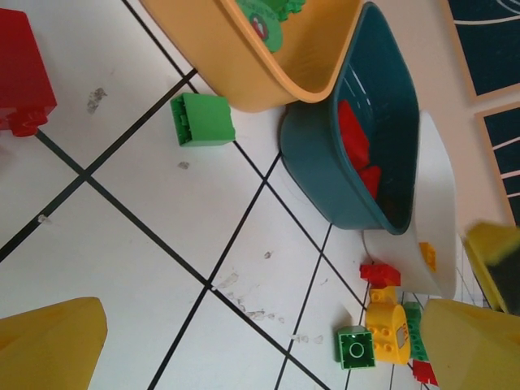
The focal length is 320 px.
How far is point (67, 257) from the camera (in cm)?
15.3
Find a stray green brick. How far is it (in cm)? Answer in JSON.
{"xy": [412, 318], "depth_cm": 39.0}
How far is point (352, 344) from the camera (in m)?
0.298
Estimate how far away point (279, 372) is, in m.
0.246
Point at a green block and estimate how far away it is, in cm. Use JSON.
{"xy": [201, 115], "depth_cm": 20.9}
